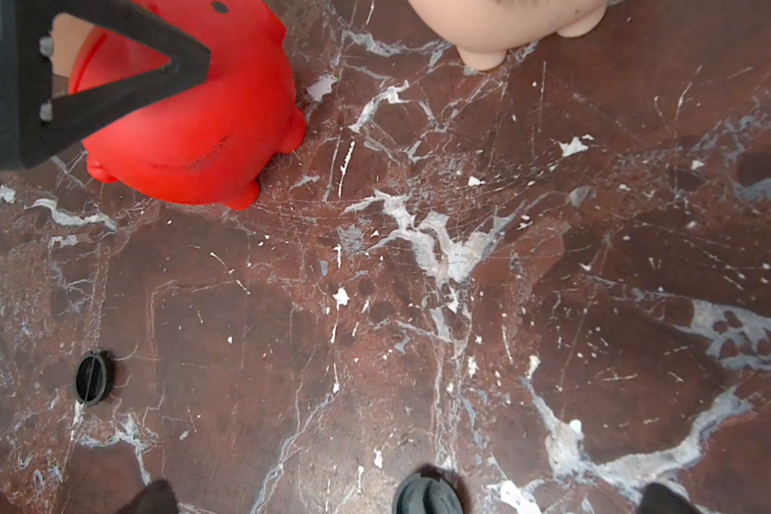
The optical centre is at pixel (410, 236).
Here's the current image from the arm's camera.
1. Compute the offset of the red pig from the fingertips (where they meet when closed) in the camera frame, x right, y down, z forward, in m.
(-0.102, -0.093, 0.128)
